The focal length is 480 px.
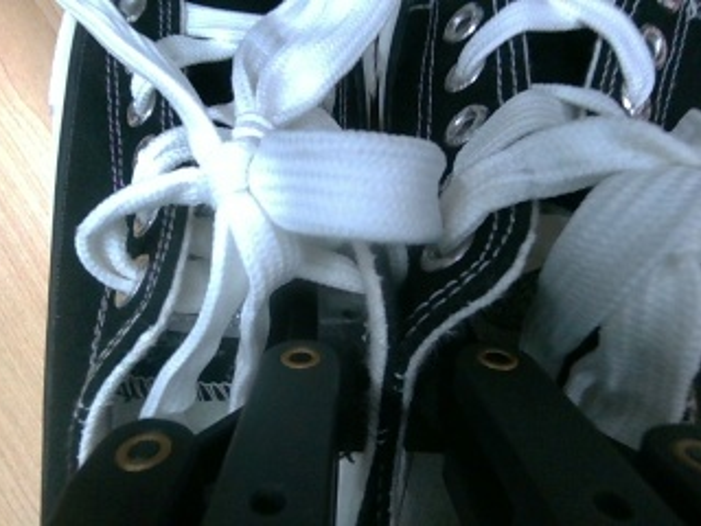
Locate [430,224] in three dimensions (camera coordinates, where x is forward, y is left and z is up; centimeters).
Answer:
(8.0, -1.3, 0.6)

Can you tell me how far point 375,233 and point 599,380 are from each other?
0.151 feet

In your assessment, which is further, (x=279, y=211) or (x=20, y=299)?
(x=20, y=299)

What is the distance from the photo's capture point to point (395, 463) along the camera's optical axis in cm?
8.1

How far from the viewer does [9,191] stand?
155 millimetres

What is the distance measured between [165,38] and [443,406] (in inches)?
4.07

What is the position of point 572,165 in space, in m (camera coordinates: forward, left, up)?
(0.082, -0.037, 0.016)

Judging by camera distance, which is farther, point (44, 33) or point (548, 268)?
point (44, 33)

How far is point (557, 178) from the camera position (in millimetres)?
82

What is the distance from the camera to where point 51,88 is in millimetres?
158

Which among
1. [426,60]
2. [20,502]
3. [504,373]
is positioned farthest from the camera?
[20,502]

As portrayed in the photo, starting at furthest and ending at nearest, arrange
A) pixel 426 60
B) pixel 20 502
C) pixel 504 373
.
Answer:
pixel 20 502, pixel 426 60, pixel 504 373

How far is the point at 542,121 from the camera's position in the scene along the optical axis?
90 mm

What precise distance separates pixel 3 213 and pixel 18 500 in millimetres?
94

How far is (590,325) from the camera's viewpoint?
83mm

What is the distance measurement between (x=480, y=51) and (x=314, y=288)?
0.188ft

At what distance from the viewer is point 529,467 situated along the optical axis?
0.05 m

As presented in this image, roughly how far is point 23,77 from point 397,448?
0.17 metres

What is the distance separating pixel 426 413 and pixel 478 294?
0.87 inches

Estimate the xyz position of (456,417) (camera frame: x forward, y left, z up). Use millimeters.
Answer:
(76, -17, -24)

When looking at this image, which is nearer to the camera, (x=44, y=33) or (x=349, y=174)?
(x=349, y=174)

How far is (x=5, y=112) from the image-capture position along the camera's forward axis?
15.8cm

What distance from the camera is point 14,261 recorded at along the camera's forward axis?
0.15 metres
